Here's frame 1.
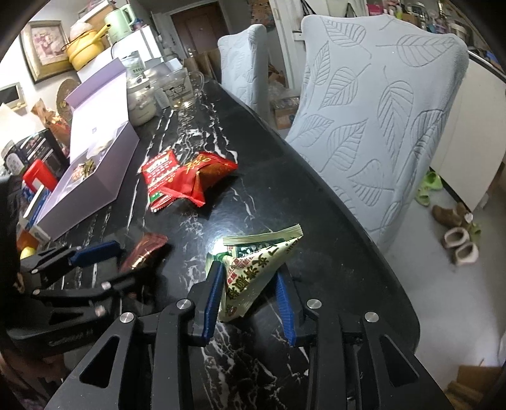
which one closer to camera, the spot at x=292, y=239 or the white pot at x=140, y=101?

the spot at x=292, y=239

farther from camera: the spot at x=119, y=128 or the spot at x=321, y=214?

the spot at x=119, y=128

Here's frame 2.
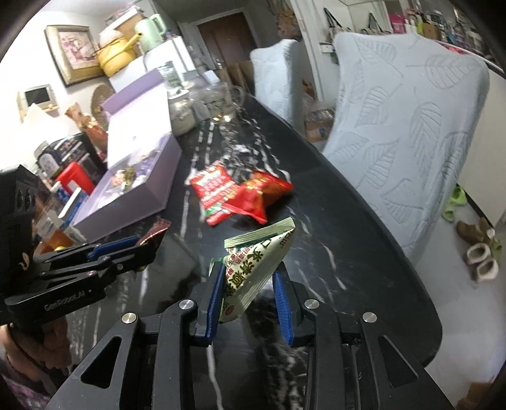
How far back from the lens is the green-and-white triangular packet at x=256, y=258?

101 mm

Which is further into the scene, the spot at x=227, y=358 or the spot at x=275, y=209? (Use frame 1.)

the spot at x=275, y=209

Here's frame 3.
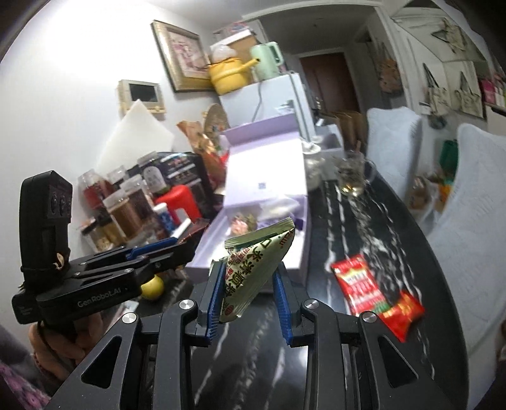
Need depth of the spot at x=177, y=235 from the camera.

400 mm

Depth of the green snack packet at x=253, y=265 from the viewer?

102 mm

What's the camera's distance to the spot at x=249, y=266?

102 mm

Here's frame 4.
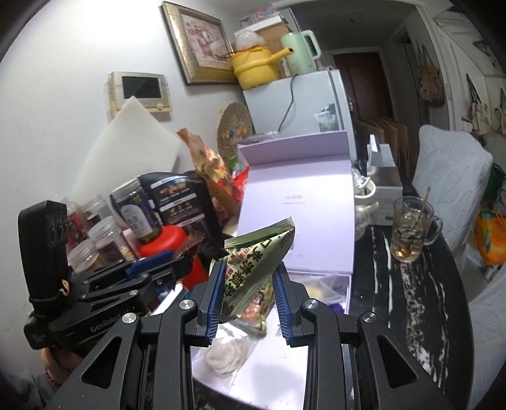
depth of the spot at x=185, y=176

399 mm

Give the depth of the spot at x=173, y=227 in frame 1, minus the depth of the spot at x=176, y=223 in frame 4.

-223 mm

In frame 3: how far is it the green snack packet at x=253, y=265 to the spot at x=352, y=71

4104 mm

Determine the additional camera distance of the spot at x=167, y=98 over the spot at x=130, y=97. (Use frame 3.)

221 mm

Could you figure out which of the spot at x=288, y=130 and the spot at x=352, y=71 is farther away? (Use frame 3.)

the spot at x=352, y=71

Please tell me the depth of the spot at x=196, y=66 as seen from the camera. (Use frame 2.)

878 mm

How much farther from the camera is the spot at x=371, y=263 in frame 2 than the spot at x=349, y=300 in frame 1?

35 mm

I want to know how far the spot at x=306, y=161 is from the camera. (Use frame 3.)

509 mm

